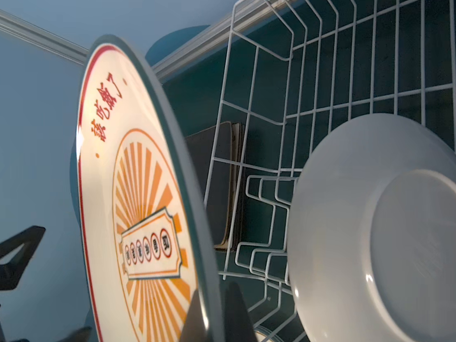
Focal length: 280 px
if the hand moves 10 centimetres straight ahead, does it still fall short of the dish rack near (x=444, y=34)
Yes
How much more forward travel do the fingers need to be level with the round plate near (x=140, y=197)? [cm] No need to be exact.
7 centimetres
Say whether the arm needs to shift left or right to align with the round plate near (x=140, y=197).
Left
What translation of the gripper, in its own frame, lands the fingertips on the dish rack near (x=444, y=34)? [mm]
250 millimetres right / 56 millimetres up / 254 millimetres forward
